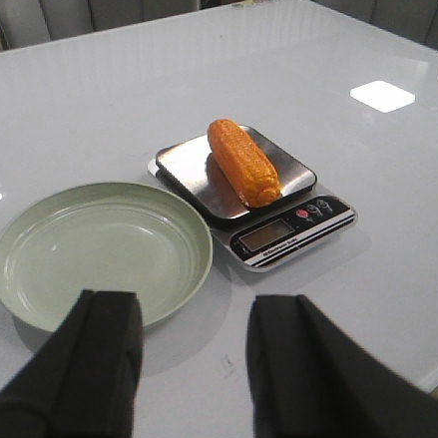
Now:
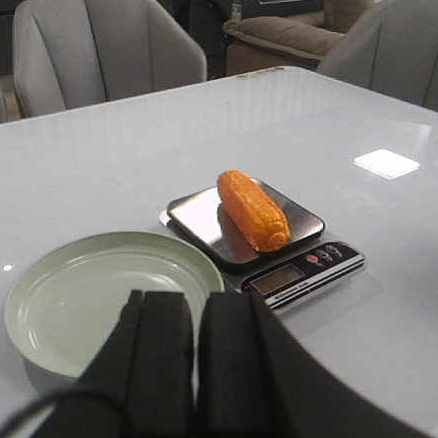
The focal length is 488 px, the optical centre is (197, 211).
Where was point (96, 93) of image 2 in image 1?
[82, 18]
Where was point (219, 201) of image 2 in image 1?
[210, 150]
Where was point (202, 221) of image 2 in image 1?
[191, 173]
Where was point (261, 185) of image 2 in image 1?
[252, 133]
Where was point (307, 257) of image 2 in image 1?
[297, 212]
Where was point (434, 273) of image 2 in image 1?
[423, 228]
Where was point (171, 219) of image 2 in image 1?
[159, 168]
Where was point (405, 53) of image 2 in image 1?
out of view
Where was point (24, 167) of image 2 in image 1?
[7, 105]
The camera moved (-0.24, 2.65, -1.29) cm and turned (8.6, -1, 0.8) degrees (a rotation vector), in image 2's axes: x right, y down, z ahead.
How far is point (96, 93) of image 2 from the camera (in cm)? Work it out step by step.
In image 1: (82, 18)
Lens distortion: small
With the camera's turn undone = (82, 18) rotated by (-8.6, 1, -0.8) degrees = (94, 101)
Parallax in y = 101 − 93 = 8 px, too small to triangulate
Depth ≈ 125.3 cm
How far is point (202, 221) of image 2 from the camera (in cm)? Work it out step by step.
In image 1: (191, 173)
Lens distortion: small
With the camera's turn undone = (191, 173) rotated by (-8.6, 1, -0.8) degrees = (200, 246)
Parallax in y = 246 − 221 = 25 px
Pixels from centre = 246 − 211 = 35 px
Depth = (focal length × move down − pixels from centre × move ahead) ÷ parallax = (488 × 2.65 − 35 × (-1.29)) ÷ 25 = (1293.2 − (-45.15)) ÷ 25 = 1338.35 ÷ 25 = 53.5 cm
